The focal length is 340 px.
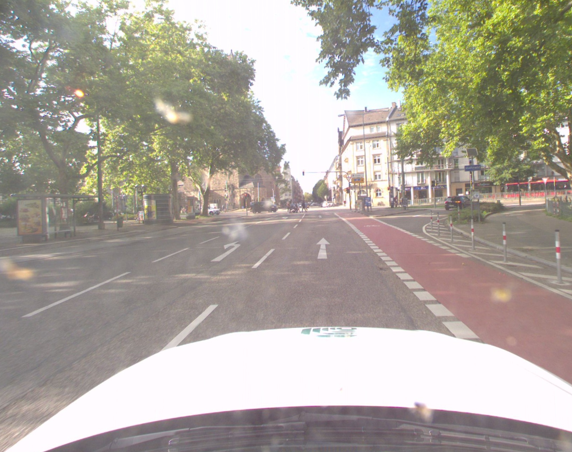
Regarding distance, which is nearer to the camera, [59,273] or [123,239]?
[59,273]

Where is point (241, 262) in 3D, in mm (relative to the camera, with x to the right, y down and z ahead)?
(-1072, 893, 8902)

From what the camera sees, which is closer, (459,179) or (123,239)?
(123,239)

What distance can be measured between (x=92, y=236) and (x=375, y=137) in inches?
2506

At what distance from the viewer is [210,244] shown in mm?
13783

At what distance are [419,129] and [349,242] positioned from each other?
68.3 ft

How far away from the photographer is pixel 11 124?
16396 millimetres

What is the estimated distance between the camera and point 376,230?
16.3 metres

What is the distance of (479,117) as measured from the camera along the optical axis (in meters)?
10.3

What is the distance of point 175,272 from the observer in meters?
8.17

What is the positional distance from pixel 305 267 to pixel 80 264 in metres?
6.54

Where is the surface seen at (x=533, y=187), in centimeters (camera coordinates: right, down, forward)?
(4102, -610, 5197)

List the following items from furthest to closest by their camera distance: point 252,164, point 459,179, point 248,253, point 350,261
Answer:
point 459,179 → point 252,164 → point 248,253 → point 350,261

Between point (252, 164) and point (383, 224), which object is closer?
point (383, 224)

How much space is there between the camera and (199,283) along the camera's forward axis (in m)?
6.90

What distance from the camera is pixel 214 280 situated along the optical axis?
7059 mm

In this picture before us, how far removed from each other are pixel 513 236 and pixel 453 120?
15.7 meters

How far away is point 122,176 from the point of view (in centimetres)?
4005

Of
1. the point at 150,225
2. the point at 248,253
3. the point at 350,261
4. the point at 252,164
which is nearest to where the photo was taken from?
the point at 350,261

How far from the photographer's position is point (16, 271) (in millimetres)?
9856

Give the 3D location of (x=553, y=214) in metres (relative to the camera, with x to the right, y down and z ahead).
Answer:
(15.45, -0.64, 18.13)

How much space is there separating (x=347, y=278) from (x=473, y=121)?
25.1 ft

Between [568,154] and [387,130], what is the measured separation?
5189cm
